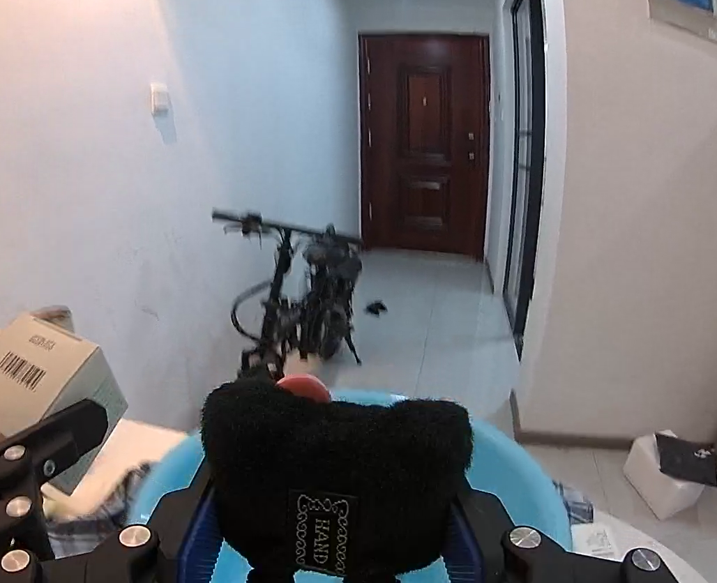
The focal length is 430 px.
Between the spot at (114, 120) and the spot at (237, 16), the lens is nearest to the spot at (114, 120).
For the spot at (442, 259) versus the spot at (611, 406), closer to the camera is the spot at (611, 406).
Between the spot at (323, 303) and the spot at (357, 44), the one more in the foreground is the spot at (323, 303).
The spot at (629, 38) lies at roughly 1.0 m from the camera.
